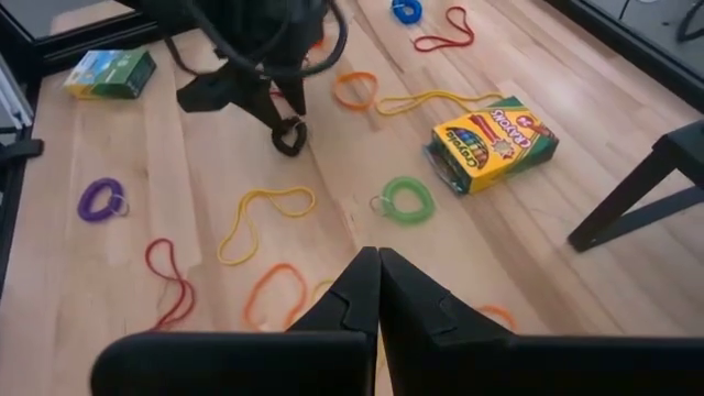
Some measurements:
From where this photo was taken, how far away is the yellow crayon box at (497, 141), in centimetres? Answer in JSON.
Answer: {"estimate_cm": 34.2}
how long the yellow crayon box at (497, 141) in real life
Give it in centimetres. Answer in JSON.
Answer: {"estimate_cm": 11.1}
